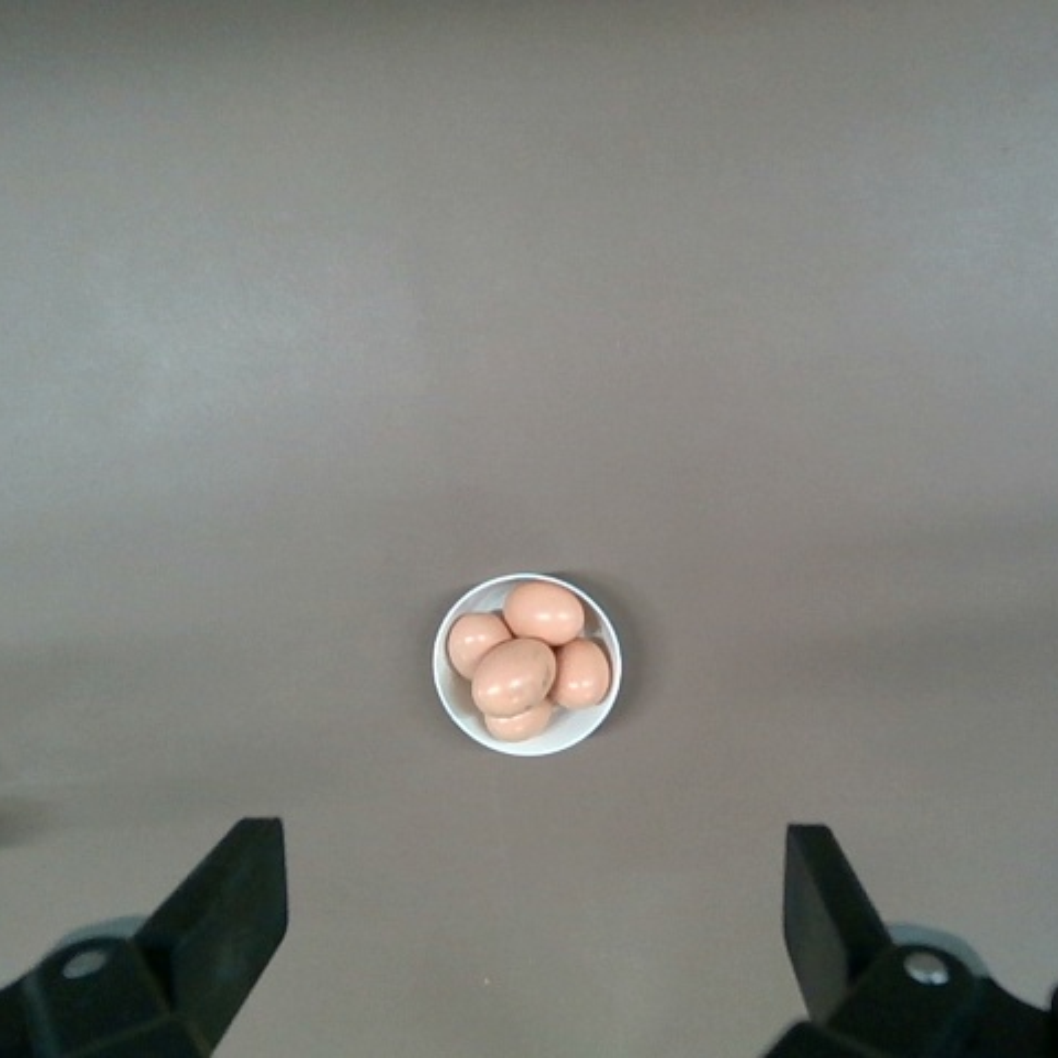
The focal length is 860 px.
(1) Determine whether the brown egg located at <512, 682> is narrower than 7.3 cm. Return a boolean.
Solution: True
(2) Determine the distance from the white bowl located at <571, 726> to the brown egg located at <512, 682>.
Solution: The straight-line distance between the white bowl located at <571, 726> and the brown egg located at <512, 682> is 6.0 cm.
